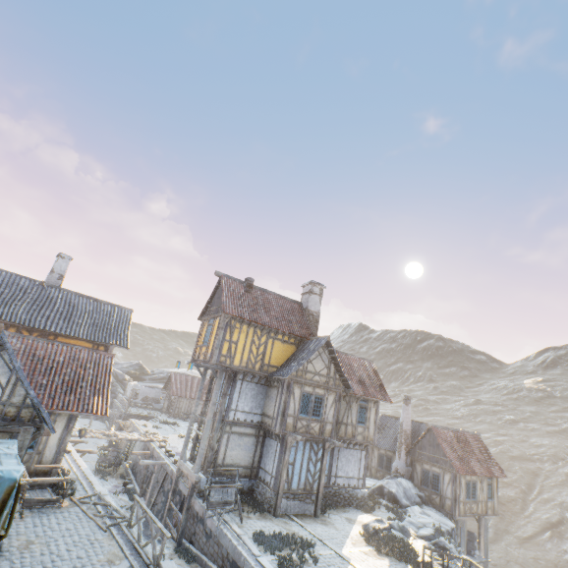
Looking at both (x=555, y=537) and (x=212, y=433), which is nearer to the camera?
(x=212, y=433)

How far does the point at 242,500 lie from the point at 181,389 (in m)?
31.2

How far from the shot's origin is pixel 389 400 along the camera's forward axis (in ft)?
75.2

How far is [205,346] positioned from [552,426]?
8295 centimetres

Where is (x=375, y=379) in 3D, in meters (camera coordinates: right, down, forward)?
(7.12, 7.53, 24.20)

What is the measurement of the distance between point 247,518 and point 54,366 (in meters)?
12.4

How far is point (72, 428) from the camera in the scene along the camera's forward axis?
604 inches

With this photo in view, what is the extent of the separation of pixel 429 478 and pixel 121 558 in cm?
2401

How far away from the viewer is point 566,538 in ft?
120

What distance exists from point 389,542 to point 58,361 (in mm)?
18930

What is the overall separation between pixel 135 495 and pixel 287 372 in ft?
29.8

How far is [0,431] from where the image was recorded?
9856mm

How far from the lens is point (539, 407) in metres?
77.1

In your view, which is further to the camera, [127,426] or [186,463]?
[127,426]

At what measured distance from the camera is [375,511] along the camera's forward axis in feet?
67.4

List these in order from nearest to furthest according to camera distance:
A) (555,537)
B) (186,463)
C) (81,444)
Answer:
(186,463) → (81,444) → (555,537)

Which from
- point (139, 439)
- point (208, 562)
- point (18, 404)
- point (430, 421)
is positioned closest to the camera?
point (18, 404)

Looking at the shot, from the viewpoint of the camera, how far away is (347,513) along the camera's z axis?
62.4ft

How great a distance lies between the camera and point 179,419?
43.6m

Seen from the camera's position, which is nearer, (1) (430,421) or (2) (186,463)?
(2) (186,463)

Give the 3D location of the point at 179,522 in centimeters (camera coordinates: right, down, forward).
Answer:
(-597, 1370, 1767)

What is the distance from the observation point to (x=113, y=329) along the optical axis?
22.5m

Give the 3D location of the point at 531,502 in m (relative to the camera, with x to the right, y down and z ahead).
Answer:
(34.87, 31.05, 43.81)
